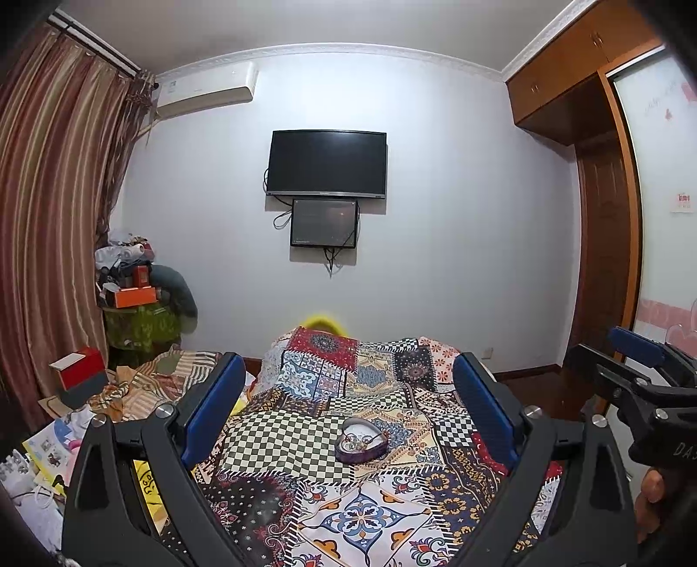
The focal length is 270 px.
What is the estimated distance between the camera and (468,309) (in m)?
1.74

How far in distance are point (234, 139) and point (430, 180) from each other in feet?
4.52

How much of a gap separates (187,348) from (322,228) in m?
1.35

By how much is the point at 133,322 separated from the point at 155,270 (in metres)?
0.36

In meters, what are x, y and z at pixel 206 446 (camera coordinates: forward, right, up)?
(0.072, -0.051, -0.059)

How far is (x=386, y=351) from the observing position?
39.96 inches

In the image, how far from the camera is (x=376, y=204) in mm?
1637

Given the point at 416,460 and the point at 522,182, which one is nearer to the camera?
the point at 416,460

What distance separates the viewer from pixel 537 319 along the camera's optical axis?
1.77 meters

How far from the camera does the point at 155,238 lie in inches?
63.41

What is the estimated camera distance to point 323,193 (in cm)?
155.5

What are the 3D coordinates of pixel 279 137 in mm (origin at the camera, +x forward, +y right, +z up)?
(1503, -451, 920)

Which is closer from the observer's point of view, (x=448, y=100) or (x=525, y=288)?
(x=448, y=100)

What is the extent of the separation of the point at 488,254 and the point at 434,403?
4.548 feet

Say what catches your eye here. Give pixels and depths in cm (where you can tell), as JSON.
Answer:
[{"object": "wooden wardrobe", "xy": [610, 244]}, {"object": "wall TV", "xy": [327, 164], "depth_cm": 153.4}, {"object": "small purple heart-shaped dish", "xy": [362, 441], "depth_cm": 45.2}, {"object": "patchwork bedspread", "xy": [331, 515]}]

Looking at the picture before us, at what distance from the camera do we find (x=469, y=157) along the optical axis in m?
1.61

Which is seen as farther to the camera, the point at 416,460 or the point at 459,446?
the point at 459,446

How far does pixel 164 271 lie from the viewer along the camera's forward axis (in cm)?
140.2
